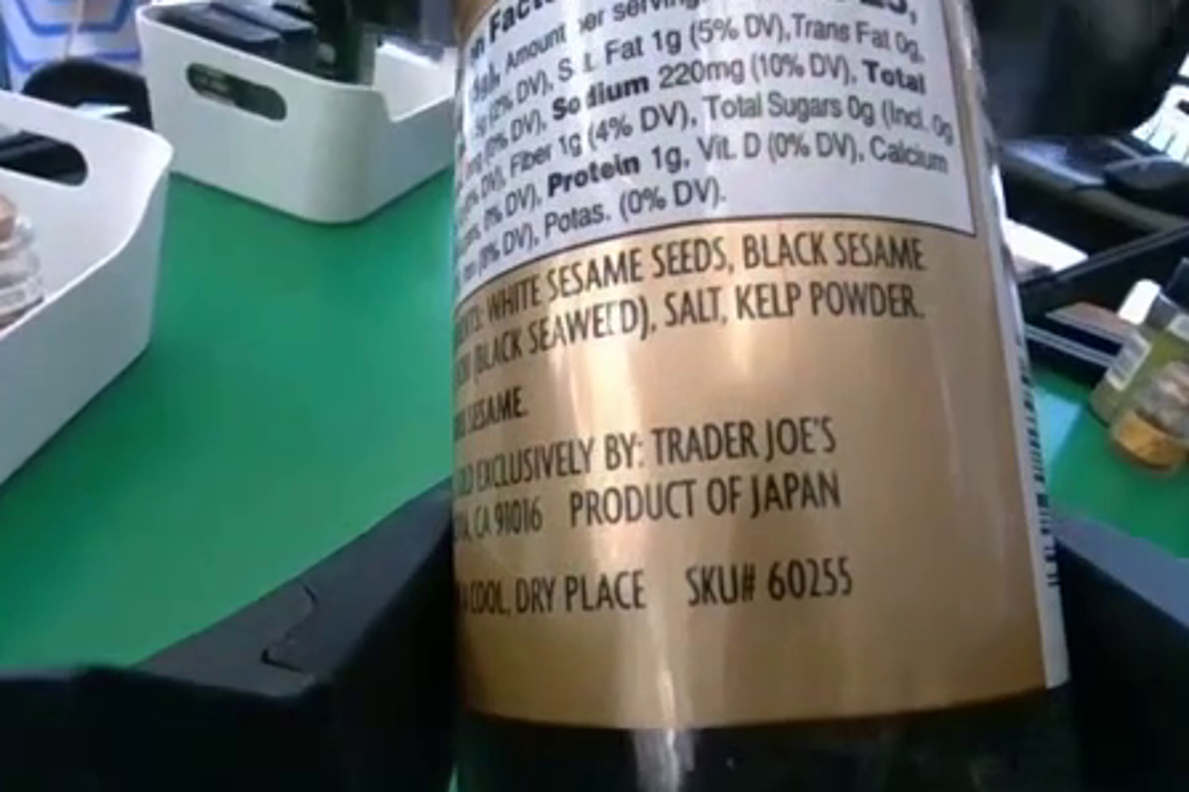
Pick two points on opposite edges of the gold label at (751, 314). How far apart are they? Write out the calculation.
Actual size ≈ 5.2 cm
Edge pixels: (456, 341), (1012, 292)
Size in pixels = sqrt((1012 - 456)^2 + (341 - 292)^2) = 558 px
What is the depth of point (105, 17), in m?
2.514
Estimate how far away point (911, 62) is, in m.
0.078
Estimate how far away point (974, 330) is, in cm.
7.4
